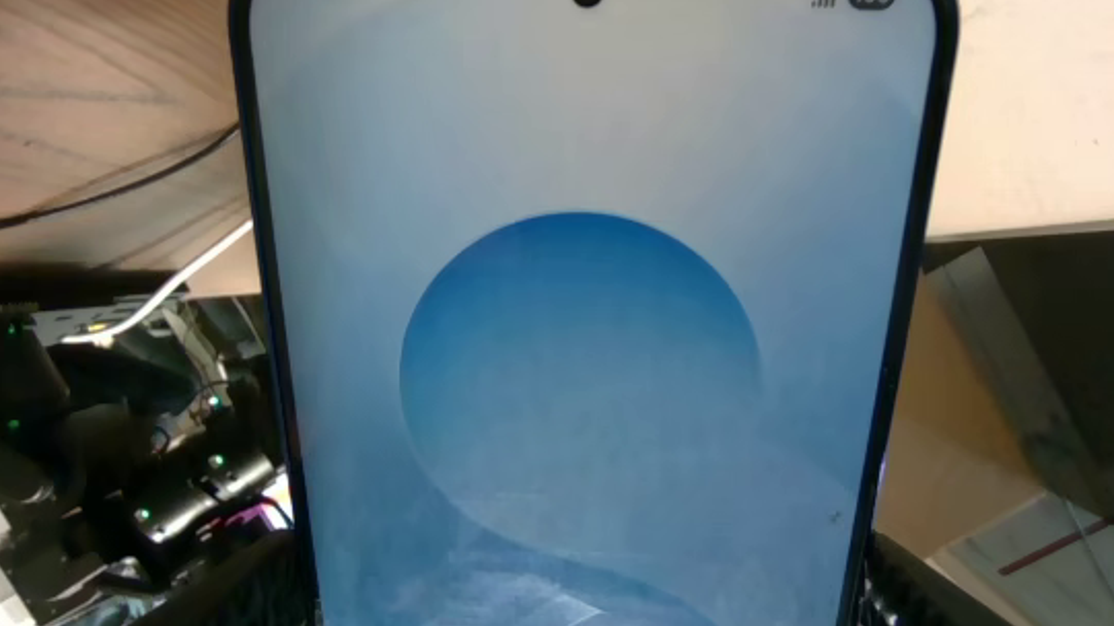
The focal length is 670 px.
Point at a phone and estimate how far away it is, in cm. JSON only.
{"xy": [592, 155], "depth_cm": 7.3}
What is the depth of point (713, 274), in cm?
7.7
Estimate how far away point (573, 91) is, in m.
0.071
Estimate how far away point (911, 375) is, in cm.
93.5
